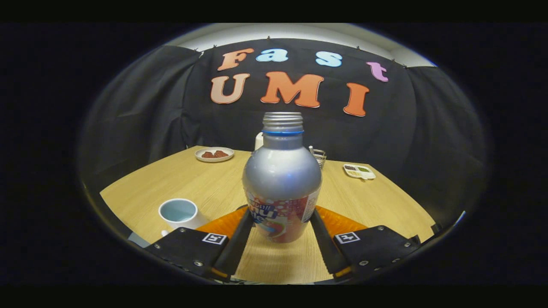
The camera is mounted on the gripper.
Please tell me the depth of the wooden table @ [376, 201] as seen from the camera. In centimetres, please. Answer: 37.6 centimetres
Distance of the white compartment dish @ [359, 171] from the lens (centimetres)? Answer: 59.6 centimetres
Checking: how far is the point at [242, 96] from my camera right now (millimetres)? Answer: 681 millimetres
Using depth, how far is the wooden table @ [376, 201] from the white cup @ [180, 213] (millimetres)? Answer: 480 millimetres
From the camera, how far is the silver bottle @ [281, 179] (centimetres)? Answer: 9.4 centimetres
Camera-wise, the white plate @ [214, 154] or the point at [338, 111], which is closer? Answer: the white plate @ [214, 154]
